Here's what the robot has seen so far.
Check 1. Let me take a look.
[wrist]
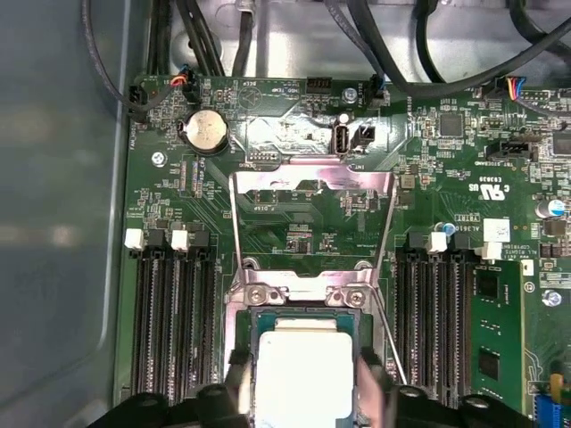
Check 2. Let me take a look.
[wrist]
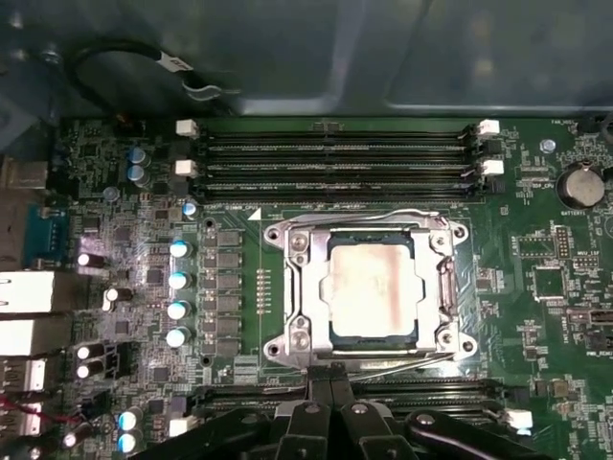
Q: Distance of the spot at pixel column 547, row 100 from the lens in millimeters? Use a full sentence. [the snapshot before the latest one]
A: The spot at pixel column 547, row 100 appears at a camera distance of 180 mm.
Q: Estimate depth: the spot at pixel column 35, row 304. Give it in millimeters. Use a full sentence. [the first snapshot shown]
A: As far as I can tell, the spot at pixel column 35, row 304 is 116 mm from the camera.
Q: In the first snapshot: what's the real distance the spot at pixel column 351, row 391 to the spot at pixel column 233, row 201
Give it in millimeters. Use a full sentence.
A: The distance of the spot at pixel column 351, row 391 from the spot at pixel column 233, row 201 is about 102 mm.
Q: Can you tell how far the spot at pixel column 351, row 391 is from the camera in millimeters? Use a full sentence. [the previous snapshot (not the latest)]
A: Along the camera's viewing axis, the spot at pixel column 351, row 391 is 160 mm out.
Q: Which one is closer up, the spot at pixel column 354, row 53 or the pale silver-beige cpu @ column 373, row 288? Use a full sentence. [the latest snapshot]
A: Comparing how far the spot at pixel column 354, row 53 and the pale silver-beige cpu @ column 373, row 288 are from the camera, the nearer is the spot at pixel column 354, row 53.
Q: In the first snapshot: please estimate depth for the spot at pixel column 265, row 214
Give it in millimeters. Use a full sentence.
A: The camera sees the spot at pixel column 265, row 214 at a depth of 174 mm.
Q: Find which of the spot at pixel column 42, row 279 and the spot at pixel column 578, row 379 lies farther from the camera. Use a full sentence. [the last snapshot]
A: In terms of distance to the camera, between the spot at pixel column 42, row 279 and the spot at pixel column 578, row 379 the larger belongs to the spot at pixel column 578, row 379.
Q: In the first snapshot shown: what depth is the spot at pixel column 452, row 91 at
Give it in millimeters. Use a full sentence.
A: The distance between the lens and the spot at pixel column 452, row 91 is 172 mm.
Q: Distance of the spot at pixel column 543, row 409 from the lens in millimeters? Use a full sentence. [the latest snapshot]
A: The depth of the spot at pixel column 543, row 409 is 181 mm.
